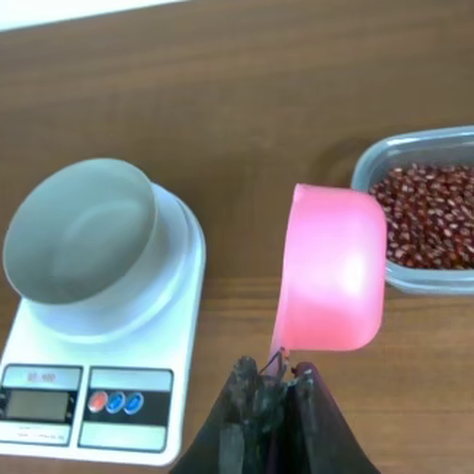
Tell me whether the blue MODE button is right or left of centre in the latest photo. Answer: left
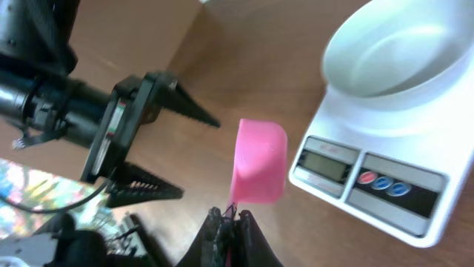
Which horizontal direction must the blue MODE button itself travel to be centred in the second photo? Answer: left
